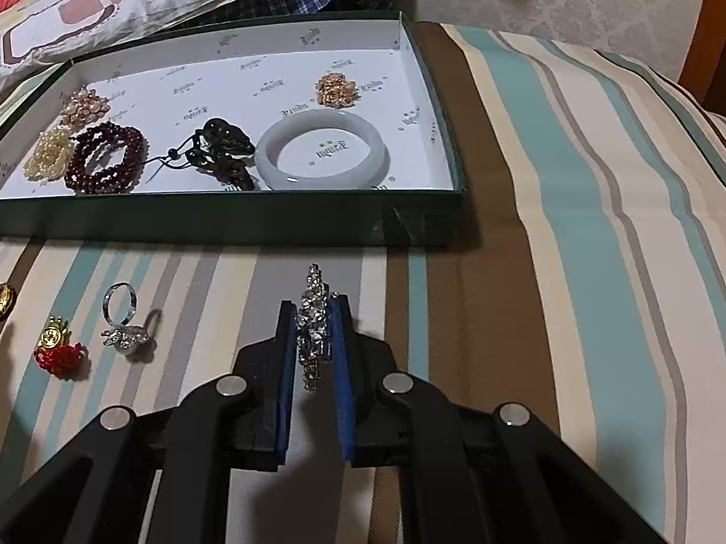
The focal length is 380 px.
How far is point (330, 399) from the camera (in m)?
0.123
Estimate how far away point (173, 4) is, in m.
0.589
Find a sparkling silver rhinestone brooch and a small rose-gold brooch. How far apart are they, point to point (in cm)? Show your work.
Sparkling silver rhinestone brooch: at (312, 327), depth ≈ 11.3 cm
Small rose-gold brooch: at (337, 90), depth ≈ 24.2 cm
Offset in the image plane ≈ 12.1 cm
Depth offset = 24.2 - 11.3 = 12.9 cm
Straight-line distance = √(offset in the image plane² + depth offset²) = √(12.1² + 12.9²) = 17.7 cm
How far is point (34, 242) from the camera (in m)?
0.189
